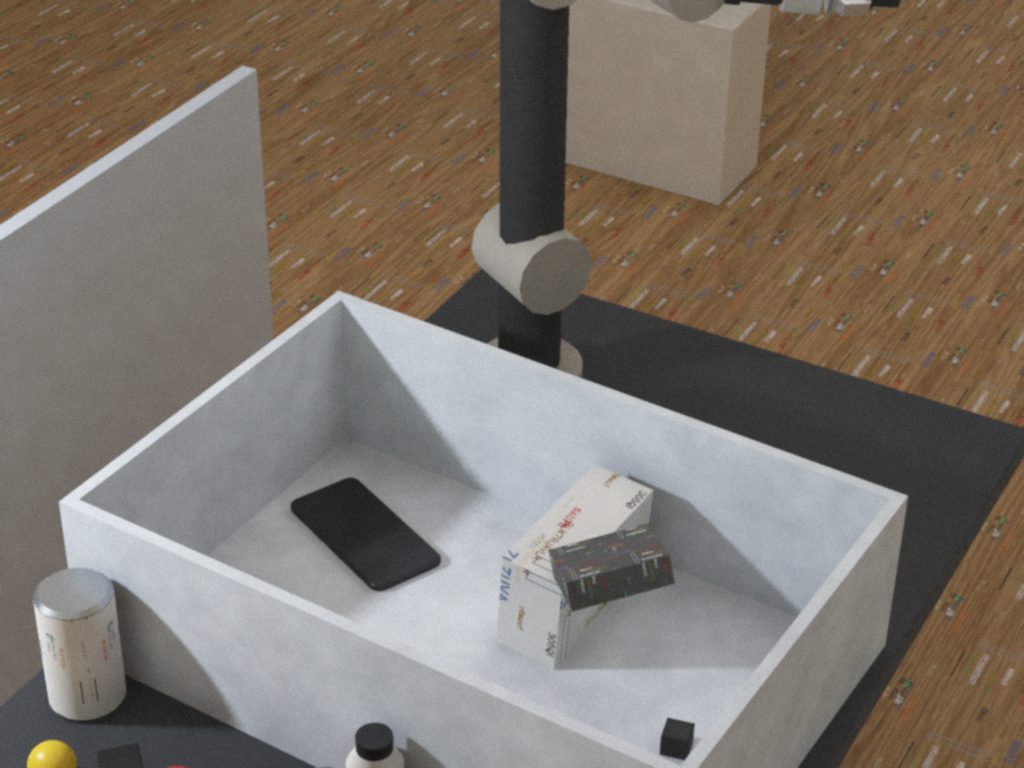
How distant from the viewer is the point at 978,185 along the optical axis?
390.1 centimetres

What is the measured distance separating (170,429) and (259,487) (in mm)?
181

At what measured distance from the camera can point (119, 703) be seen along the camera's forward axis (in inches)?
70.53

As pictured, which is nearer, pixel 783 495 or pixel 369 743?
pixel 369 743

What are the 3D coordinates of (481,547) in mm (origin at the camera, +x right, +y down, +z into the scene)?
(-29, 155, 1978)

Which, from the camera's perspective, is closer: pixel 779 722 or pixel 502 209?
pixel 779 722

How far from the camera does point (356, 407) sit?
6.851 feet

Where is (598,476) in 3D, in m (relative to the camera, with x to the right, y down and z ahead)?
(0.079, 0.084, 1.901)

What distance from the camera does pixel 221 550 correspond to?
6.460ft

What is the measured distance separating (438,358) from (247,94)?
0.604m

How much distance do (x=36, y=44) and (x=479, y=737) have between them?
3.069 meters

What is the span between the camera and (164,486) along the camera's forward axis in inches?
73.40

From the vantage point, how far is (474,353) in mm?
1961

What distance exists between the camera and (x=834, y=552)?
1.839 metres

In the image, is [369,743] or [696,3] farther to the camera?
[696,3]

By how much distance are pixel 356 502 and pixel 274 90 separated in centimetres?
230.2

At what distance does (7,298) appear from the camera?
84.93 inches
